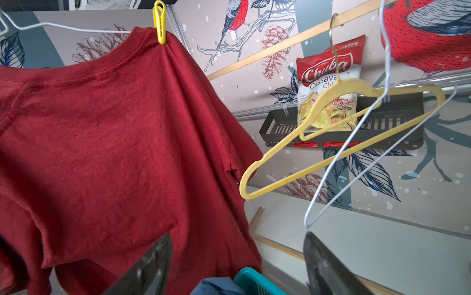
The separation between the fingertips and the dark red t-shirt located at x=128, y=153 measures 12.3 in.
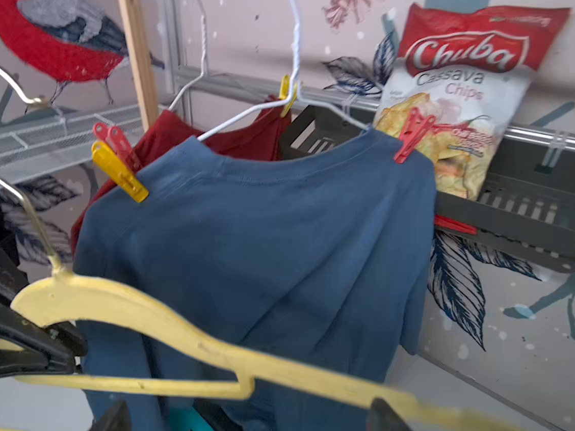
The separation between the fingertips and the blue t-shirt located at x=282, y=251 measures 11.2 in.
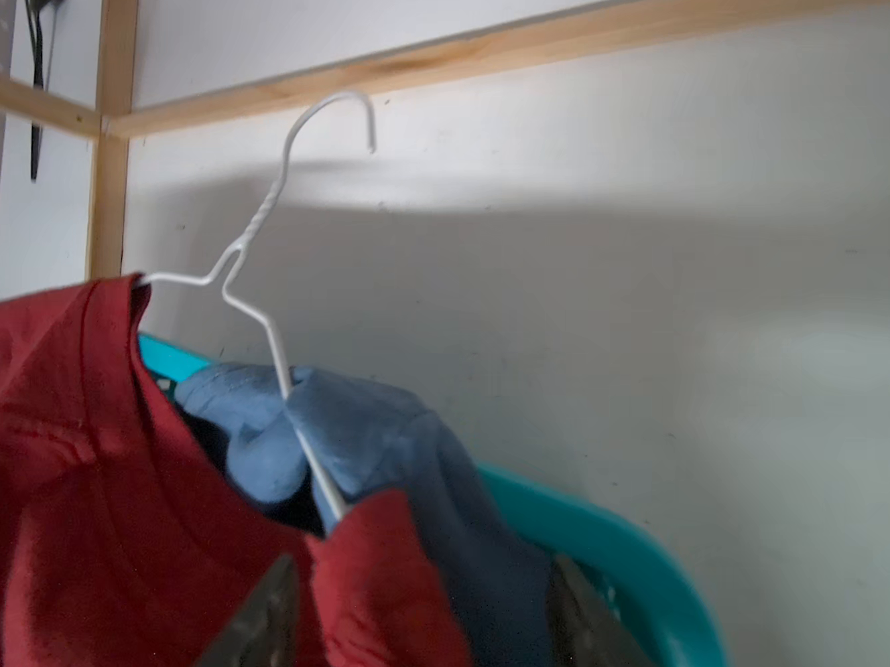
The separation between the fingertips and the dark red t-shirt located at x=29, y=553 measures 5.9 in.
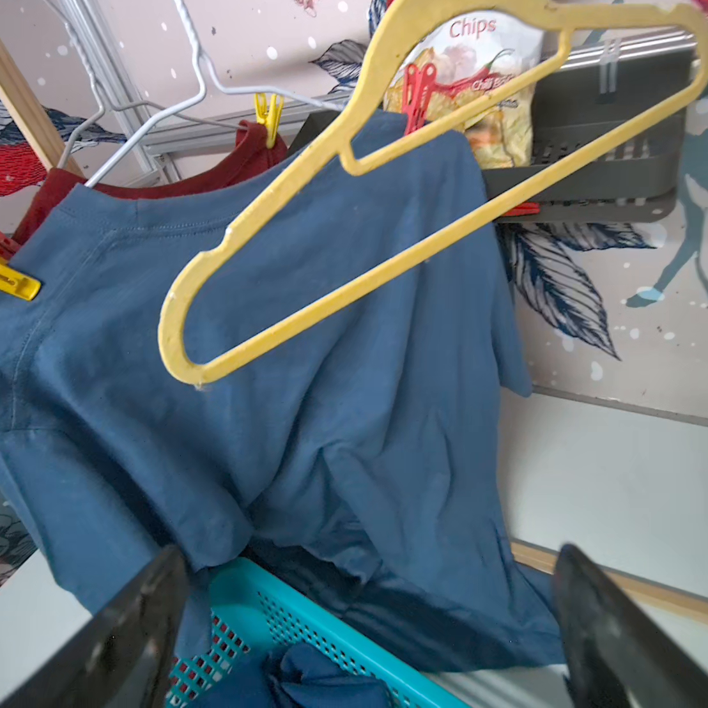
The separation between the fingertips and the blue t-shirt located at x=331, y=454 measures 13.3 in.
